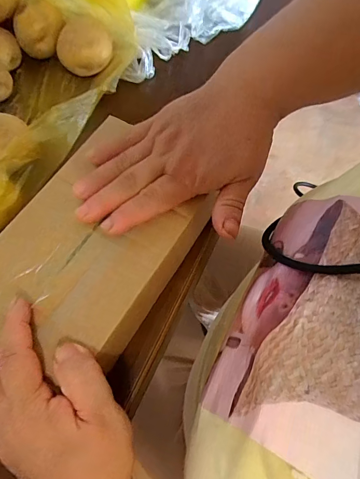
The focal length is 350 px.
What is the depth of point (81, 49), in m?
0.39
